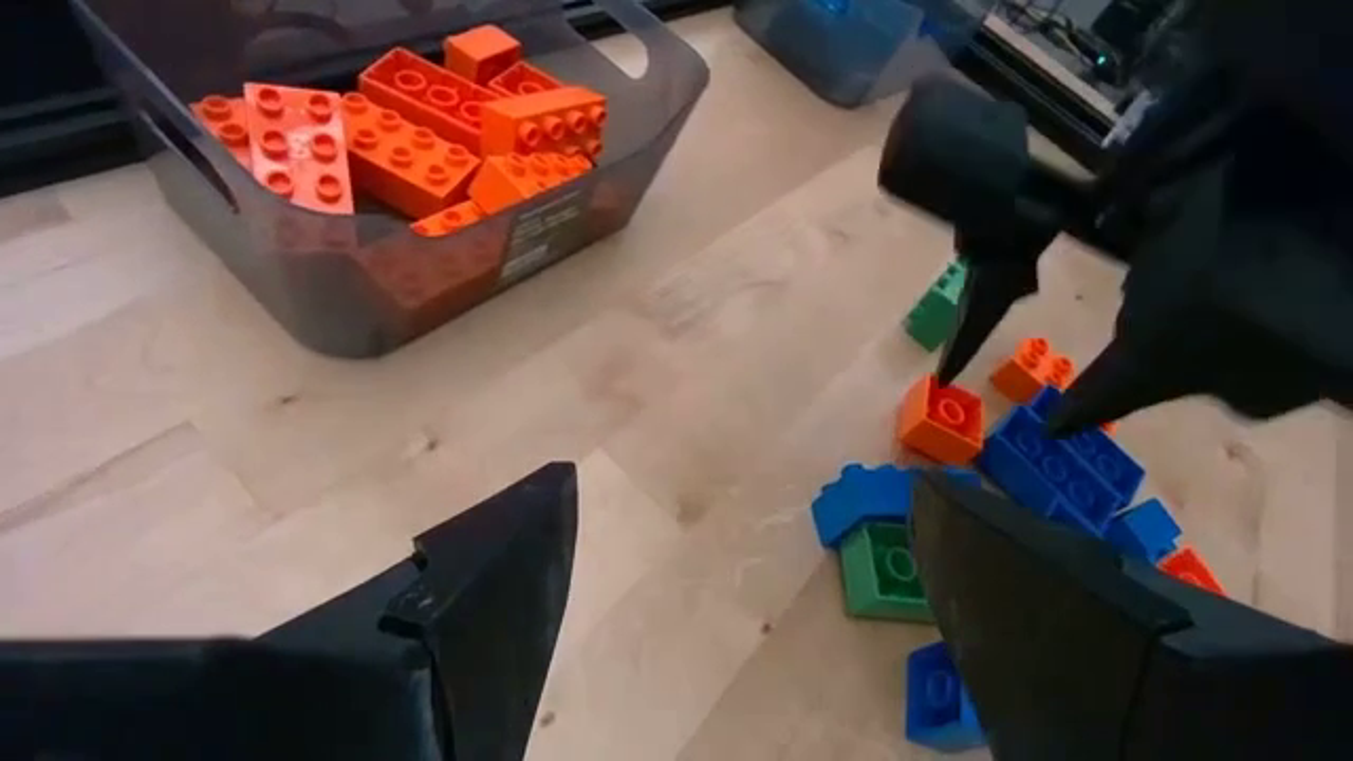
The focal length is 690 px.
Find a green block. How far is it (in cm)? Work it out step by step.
Position in the image: (884, 595)
Edge pixels: (878, 523), (890, 617)
Size in pixels = sqrt((890 - 878)^2 + (617 - 523)^2) = 95 px
Physical size: about 3.6 cm
Distance from the camera = focal length * physical size / size in pixels = 690 * 3.6 / 95 = 26.1 cm
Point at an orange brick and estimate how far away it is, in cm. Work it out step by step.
Position in the image: (415, 168)
Edge pixels: (349, 136), (464, 196)
Size in pixels = sqrt((464 - 349)^2 + (196 - 136)^2) = 130 px
Physical size: about 5.2 cm
Distance from the camera = focal length * physical size / size in pixels = 690 * 5.2 / 130 = 27.6 cm
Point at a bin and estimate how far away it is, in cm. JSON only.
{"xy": [180, 51], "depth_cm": 25.2}
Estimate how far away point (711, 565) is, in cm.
26.0
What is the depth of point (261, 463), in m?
0.224
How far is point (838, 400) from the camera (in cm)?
33.1
